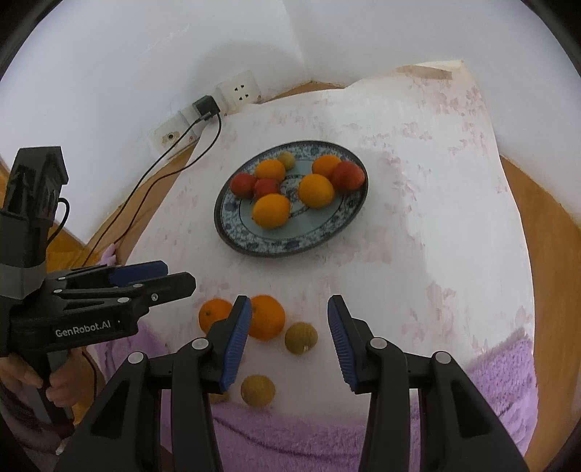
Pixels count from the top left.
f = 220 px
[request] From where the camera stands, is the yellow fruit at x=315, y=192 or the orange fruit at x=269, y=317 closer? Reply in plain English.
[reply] Going with the orange fruit.
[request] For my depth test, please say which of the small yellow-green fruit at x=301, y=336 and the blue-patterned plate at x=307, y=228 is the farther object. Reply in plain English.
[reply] It's the blue-patterned plate.
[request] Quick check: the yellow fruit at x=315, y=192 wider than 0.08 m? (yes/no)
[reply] No
